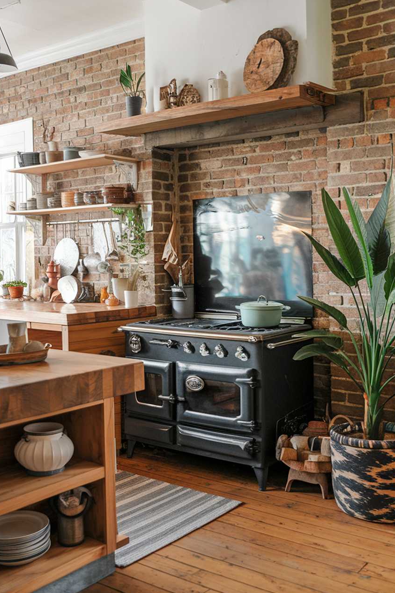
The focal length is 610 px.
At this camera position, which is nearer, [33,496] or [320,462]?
[33,496]

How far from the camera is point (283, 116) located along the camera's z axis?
379cm

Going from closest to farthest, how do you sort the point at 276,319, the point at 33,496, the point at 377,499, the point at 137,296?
the point at 33,496 < the point at 377,499 < the point at 276,319 < the point at 137,296

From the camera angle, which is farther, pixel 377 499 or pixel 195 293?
pixel 195 293

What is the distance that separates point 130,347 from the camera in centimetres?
418

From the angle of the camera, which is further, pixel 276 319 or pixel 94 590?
pixel 276 319

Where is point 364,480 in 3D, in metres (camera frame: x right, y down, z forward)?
(0.82, 0.90, 3.06)

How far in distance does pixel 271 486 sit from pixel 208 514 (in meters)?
0.54

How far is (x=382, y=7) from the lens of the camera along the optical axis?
354 cm

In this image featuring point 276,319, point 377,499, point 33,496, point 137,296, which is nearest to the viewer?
point 33,496

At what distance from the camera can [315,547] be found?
9.35 feet

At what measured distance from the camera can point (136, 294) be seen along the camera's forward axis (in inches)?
176

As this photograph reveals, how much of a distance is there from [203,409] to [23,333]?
1.61 metres

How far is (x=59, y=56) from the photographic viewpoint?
532 cm

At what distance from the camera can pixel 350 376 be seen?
3.28m

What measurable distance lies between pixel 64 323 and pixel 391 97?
245 centimetres

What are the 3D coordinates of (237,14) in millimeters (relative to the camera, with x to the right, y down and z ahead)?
(256, -1791, 3831)

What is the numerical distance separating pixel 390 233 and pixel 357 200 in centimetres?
57

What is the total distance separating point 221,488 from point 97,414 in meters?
1.40

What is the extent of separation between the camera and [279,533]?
301cm

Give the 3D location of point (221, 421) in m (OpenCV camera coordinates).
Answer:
(0.14, 0.74, 3.68)

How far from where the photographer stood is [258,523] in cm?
313

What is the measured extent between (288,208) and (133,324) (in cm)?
131
